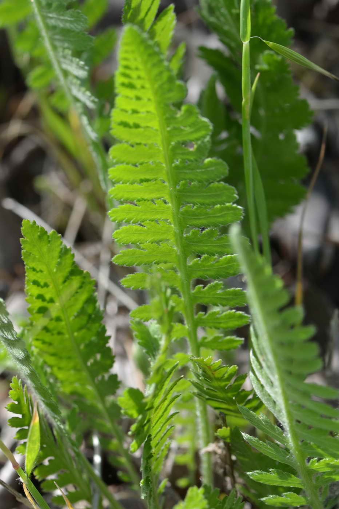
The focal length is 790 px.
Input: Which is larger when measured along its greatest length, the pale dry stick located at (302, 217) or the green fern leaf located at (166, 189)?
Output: green fern leaf
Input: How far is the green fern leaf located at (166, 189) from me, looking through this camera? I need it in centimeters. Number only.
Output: 18.5
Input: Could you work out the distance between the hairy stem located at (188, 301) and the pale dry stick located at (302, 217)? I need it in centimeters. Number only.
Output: 6.5
